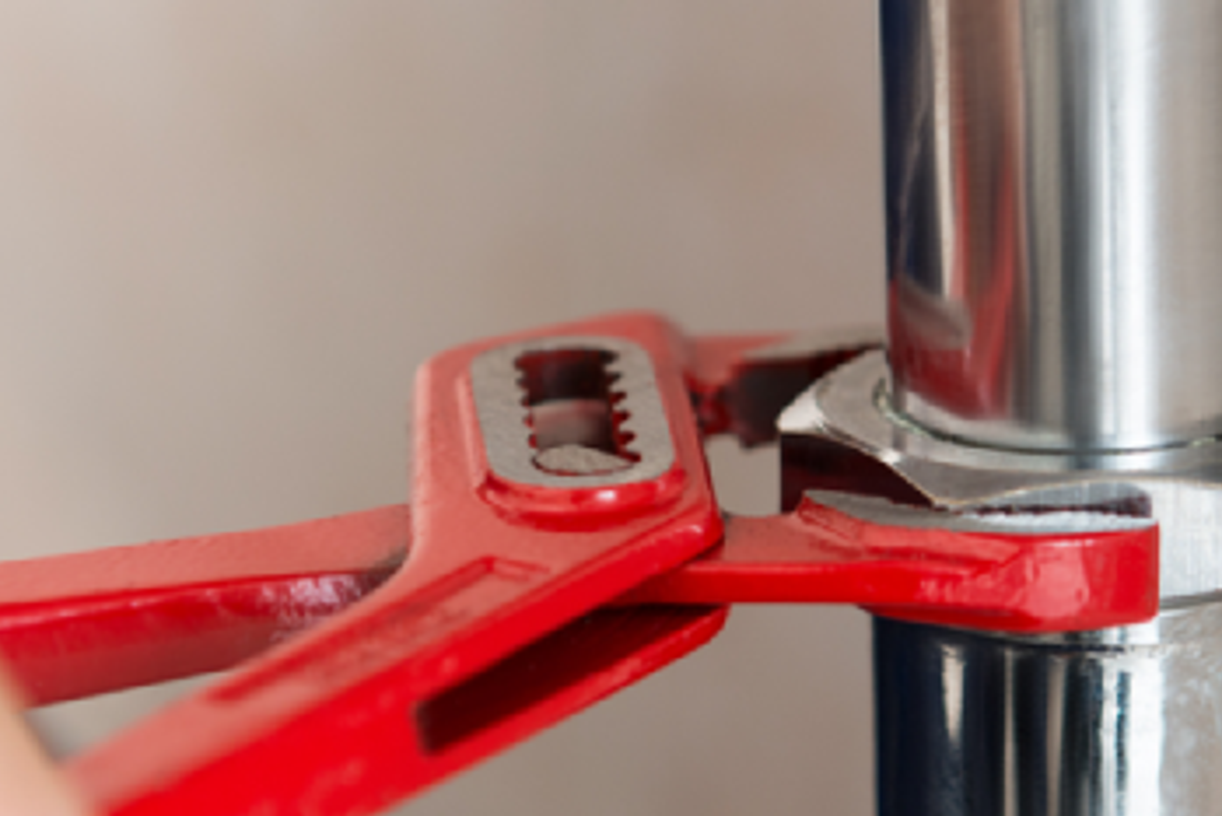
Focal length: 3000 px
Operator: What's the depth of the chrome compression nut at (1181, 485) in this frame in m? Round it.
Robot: roughly 0.26 meters
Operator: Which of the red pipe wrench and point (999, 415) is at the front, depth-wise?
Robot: the red pipe wrench
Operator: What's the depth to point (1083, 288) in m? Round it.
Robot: roughly 0.27 meters
